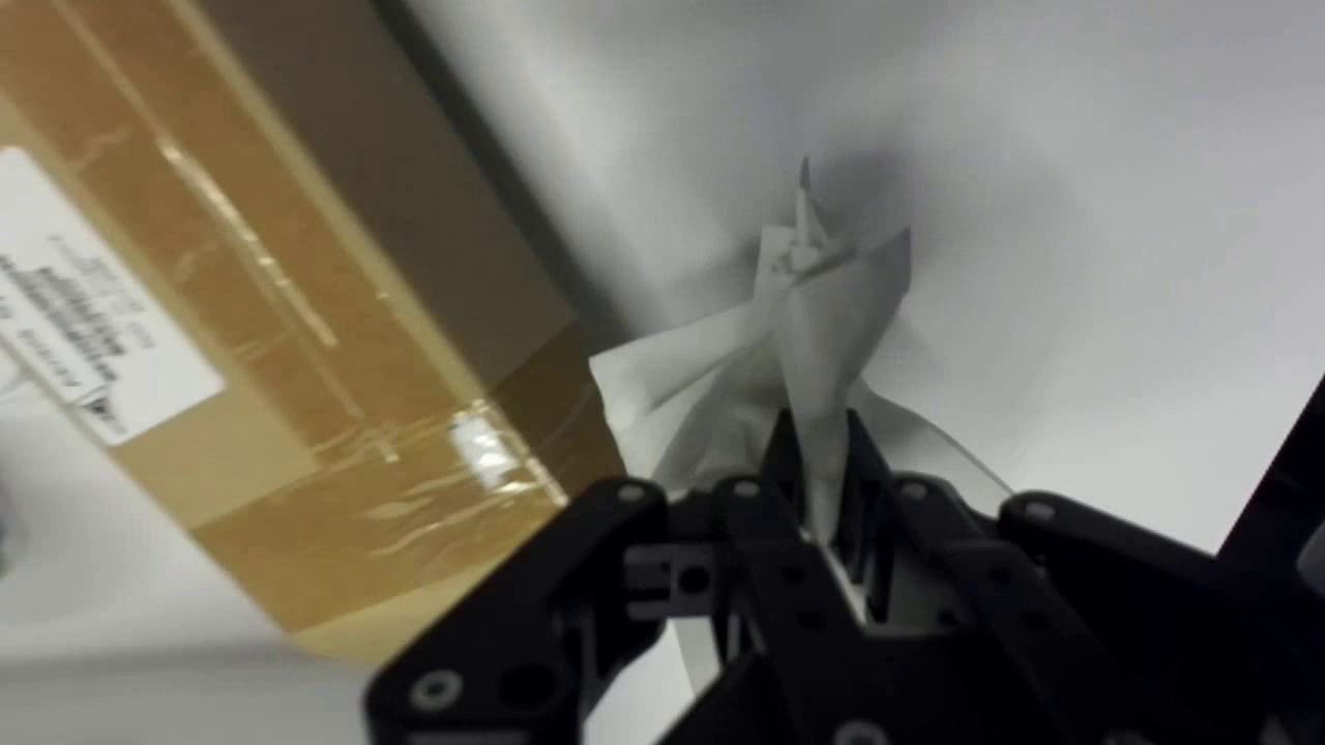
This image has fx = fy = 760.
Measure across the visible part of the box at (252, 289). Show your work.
Physical span ≈ 14.0 cm
Edges: (70, 415), (462, 145)
Span in pixels = √((462 - 70)² + (415 - 145)²) = 476 px
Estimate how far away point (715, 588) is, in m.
0.118
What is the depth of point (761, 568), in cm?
9.7
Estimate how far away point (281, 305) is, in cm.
20.0
